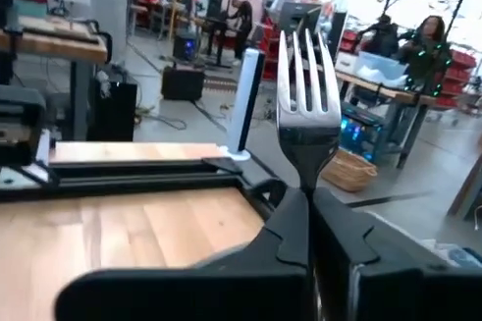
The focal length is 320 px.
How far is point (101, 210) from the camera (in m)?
0.43
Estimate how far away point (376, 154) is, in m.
3.10
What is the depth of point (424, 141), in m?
4.75
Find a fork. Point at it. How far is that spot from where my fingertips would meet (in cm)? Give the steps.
Where the fingertips would meet: at (304, 206), depth ≈ 10.9 cm
Fork: at (307, 125), depth ≈ 10.5 cm
Ahead = object depth − fingertip depth = 10.5 − 10.9 = -0.4 cm
Right of the fingertips ≈ 0.1 cm
Down from the fingertips ≈ -2.7 cm
Distance = √(ahead² + right² + down²) = √((-0.4)² + 0.1² + (-2.7)²) = 2.7 cm
